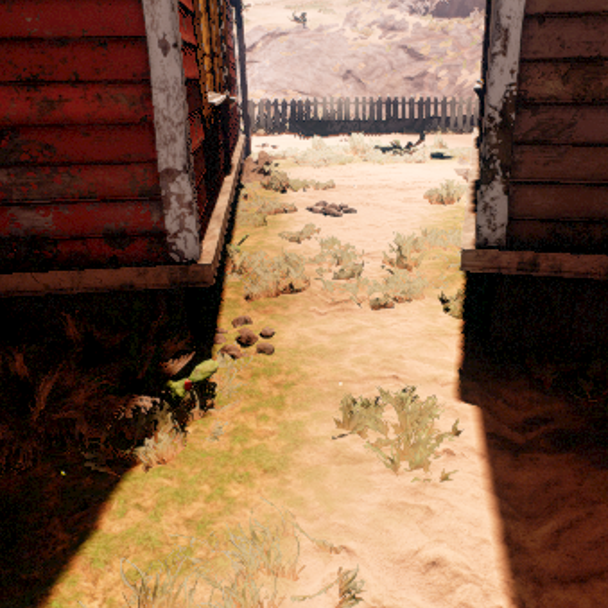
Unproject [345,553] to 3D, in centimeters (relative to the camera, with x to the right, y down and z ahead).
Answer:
(17, 97, 225)

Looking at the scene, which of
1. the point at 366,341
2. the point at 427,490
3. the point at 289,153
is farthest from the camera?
the point at 289,153

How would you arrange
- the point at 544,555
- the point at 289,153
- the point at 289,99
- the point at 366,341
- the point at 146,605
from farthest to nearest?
the point at 289,99 → the point at 289,153 → the point at 366,341 → the point at 544,555 → the point at 146,605

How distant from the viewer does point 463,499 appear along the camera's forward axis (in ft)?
8.10

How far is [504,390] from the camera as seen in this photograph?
331 centimetres

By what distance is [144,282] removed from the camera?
11.4 feet

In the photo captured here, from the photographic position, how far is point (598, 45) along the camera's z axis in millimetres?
2844

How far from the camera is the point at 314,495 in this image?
8.41ft

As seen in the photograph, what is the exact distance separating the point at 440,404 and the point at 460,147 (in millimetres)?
12151

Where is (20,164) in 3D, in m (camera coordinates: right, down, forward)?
(-1.56, -0.78, 3.28)

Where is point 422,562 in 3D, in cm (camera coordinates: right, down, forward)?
(46, 99, 218)

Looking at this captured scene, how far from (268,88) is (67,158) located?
703 inches

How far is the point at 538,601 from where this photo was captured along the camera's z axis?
78.5 inches

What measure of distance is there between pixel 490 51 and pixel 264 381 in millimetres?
2283

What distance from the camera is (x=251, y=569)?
2.04 m

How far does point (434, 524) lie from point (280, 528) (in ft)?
2.10

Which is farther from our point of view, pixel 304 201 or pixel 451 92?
pixel 451 92

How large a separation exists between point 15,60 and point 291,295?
2.59m

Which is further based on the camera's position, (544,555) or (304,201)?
(304,201)

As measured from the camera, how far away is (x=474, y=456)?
9.15ft

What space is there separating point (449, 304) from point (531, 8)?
7.19 ft

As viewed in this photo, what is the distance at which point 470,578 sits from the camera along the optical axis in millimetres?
2081

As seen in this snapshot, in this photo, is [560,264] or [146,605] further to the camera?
[560,264]
